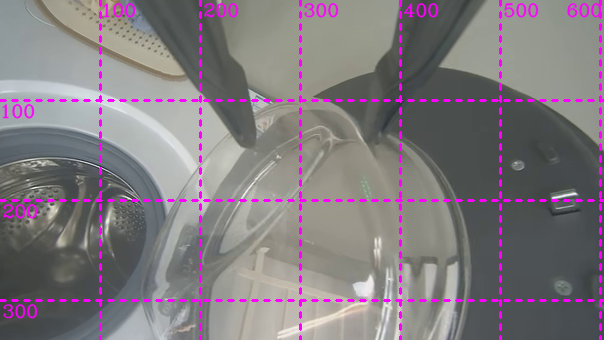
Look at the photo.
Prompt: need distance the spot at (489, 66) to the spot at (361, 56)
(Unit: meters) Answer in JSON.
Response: {"result_m": 0.249}

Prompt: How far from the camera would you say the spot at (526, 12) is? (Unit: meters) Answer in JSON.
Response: {"result_m": 0.463}

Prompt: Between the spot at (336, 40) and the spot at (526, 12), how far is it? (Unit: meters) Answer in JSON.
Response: {"result_m": 0.330}

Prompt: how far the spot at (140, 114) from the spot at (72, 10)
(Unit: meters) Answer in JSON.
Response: {"result_m": 0.212}

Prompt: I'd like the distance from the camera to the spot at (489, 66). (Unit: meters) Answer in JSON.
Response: {"result_m": 0.536}

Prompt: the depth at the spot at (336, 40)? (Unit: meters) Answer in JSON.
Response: {"result_m": 0.562}

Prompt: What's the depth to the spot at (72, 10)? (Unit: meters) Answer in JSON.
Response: {"result_m": 0.473}

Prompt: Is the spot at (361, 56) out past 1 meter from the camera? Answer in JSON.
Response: {"result": false}

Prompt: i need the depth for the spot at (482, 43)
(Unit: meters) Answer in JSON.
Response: {"result_m": 0.513}

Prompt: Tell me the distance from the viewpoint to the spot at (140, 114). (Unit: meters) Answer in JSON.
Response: {"result_m": 0.486}

